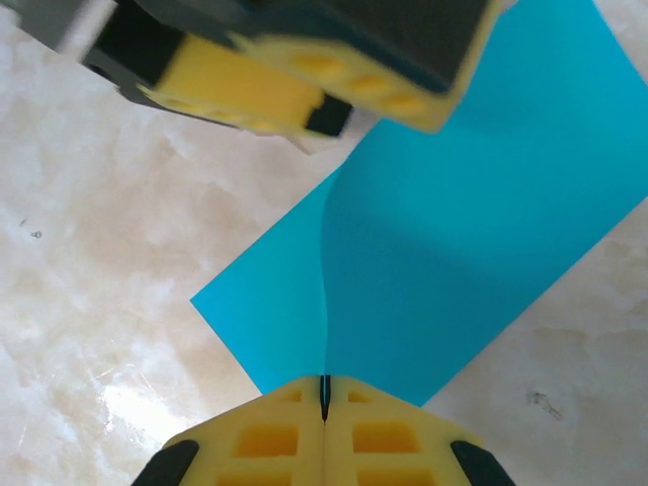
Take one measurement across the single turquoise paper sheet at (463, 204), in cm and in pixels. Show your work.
Physical span ≈ 20.7 cm
Edge pixels: (263, 391), (625, 55)
Span in pixels = √((625 − 263)² + (391 − 55)²) = 494 px
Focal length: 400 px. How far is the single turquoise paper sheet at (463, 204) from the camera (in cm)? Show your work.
Depth = focal length × physical span / span in pixels = 400 × 20.7 / 494 = 16.8 cm
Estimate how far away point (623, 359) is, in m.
0.151
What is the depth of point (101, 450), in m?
0.166
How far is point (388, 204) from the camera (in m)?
0.168
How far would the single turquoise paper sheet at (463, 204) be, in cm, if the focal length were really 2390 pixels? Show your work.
Depth = focal length × physical span / span in pixels = 2390 × 20.7 / 494 = 100.1 cm
